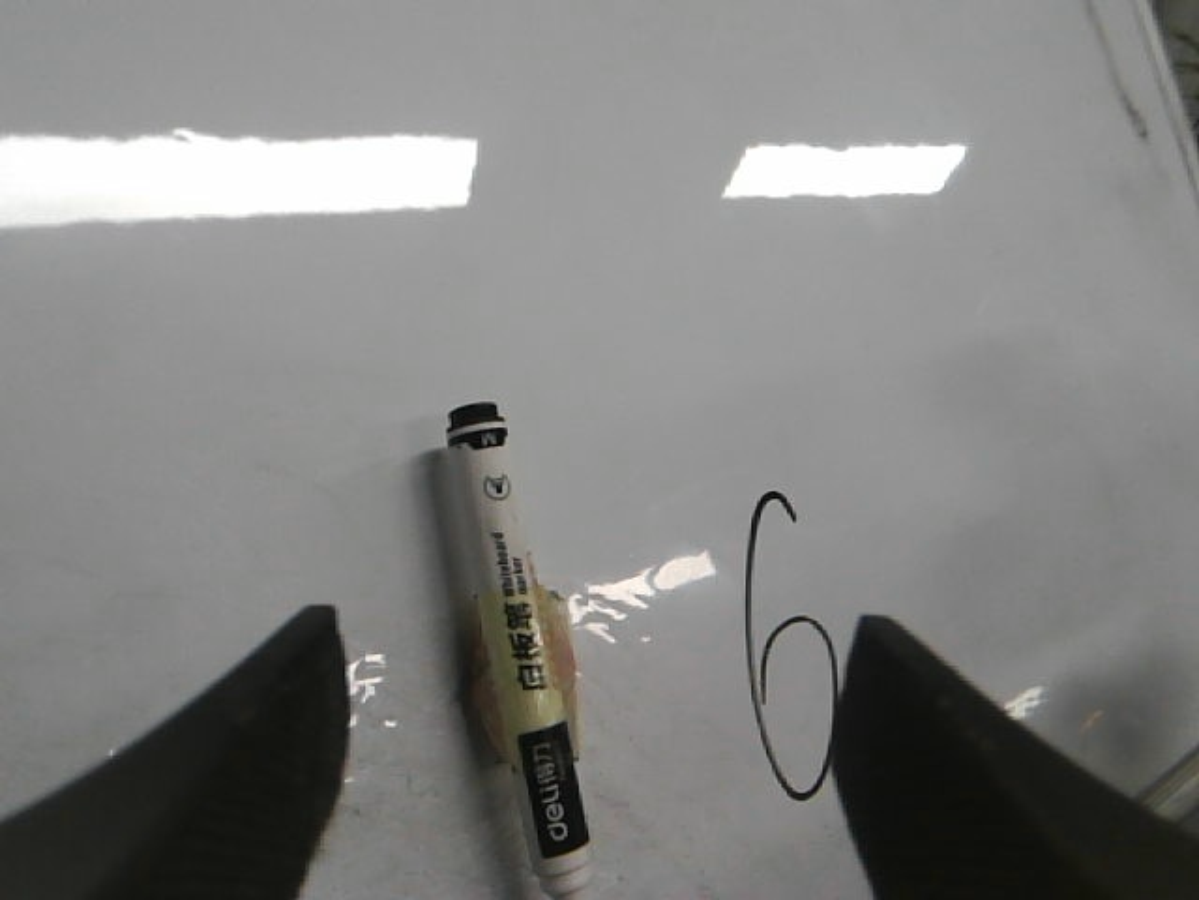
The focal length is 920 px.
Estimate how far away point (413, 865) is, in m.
0.221
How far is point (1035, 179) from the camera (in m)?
0.440
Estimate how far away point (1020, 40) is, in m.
0.463
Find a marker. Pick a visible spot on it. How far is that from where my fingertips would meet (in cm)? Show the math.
Where the fingertips would meet: at (597, 675), depth ≈ 11.6 cm
Marker: at (538, 750), depth ≈ 21.8 cm
Forward = object depth - fingertip depth = 21.8 - 11.6 = 10.2 cm
Right of the fingertips ≈ -1.4 cm
Down from the fingertips ≈ 4.6 cm
Total distance = √(forward² + right² + down²) = √(10.2² + (-1.4)² + 4.6²) = 11.3 cm
